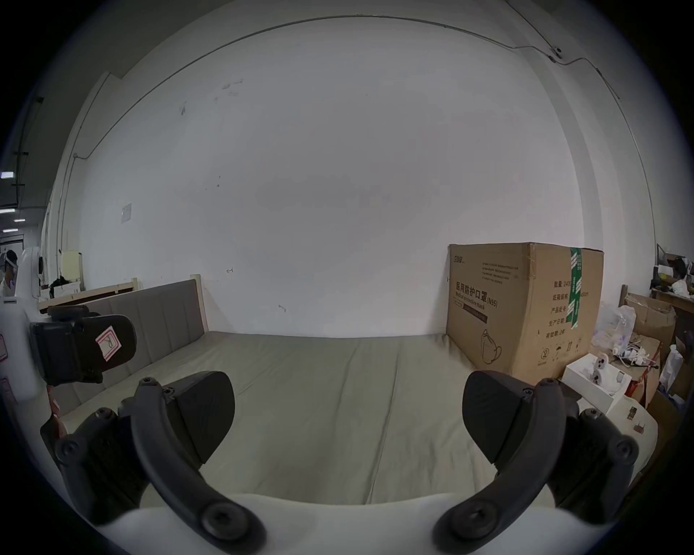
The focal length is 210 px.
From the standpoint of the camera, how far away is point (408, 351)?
89.8 cm

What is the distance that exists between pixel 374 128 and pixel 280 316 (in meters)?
1.216

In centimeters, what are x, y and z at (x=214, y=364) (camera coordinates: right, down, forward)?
(-60.3, 39.2, 75.4)

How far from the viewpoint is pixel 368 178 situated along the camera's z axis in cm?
100.9

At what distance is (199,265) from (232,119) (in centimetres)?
103.9

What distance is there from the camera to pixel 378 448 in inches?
15.00

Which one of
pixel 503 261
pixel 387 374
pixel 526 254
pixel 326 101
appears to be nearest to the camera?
pixel 526 254

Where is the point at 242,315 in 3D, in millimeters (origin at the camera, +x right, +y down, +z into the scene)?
(-646, 237, 1155)

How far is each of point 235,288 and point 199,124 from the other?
1.331m

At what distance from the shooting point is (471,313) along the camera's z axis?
0.787 m

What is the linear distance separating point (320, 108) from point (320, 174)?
0.469 metres

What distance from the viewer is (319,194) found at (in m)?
1.038

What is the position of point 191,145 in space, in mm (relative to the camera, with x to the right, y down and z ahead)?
(-1170, -992, 1030)

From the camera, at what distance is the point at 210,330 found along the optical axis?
118.2 cm

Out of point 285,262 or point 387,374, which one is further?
point 285,262

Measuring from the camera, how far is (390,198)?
3.333 feet

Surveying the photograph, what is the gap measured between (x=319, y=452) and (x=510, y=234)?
1.395m

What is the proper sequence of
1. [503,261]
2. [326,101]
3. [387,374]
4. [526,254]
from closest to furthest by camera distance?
1. [526,254]
2. [503,261]
3. [387,374]
4. [326,101]

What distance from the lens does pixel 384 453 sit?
1.198 ft

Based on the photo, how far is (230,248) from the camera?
1.108 meters

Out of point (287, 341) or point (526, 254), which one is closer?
point (526, 254)

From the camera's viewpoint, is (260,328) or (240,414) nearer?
(240,414)

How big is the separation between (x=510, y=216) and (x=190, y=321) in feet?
6.733
